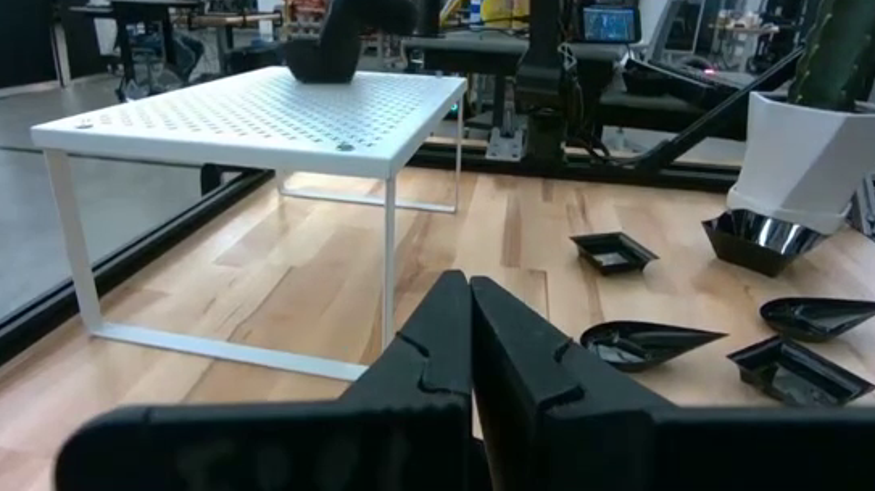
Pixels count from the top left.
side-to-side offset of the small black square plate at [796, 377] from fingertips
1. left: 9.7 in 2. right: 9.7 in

2

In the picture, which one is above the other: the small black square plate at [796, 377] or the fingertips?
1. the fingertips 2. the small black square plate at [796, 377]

1

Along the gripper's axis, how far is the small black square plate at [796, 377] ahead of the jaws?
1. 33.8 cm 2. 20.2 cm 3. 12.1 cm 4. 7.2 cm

2

